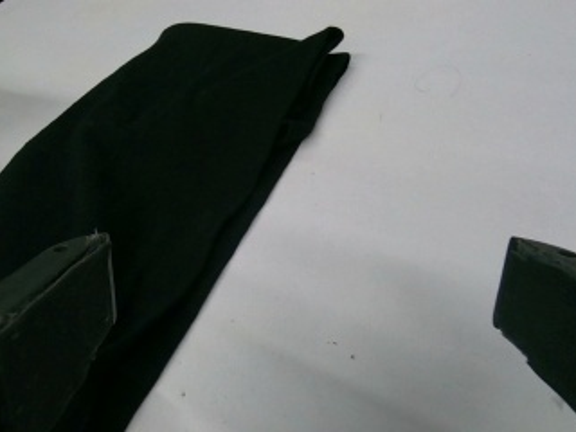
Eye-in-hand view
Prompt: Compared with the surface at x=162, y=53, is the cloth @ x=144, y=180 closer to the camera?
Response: Yes

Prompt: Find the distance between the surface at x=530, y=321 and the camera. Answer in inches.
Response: Its depth is about 3.4 inches.

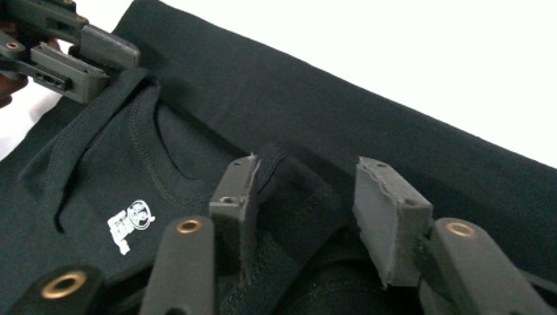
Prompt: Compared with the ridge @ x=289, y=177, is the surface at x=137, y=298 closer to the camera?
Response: Yes

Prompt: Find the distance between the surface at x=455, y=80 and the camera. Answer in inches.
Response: Its depth is about 5.8 inches.

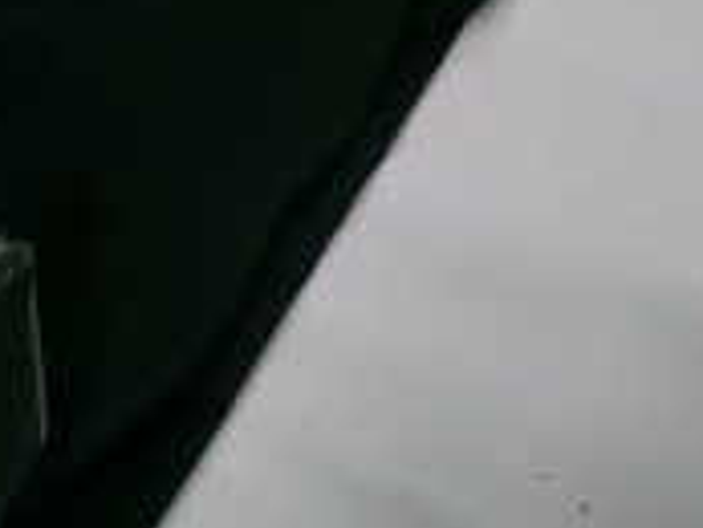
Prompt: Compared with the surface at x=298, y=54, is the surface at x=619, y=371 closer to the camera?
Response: Yes

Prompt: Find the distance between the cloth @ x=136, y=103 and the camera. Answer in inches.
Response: Its depth is about 9.6 inches.

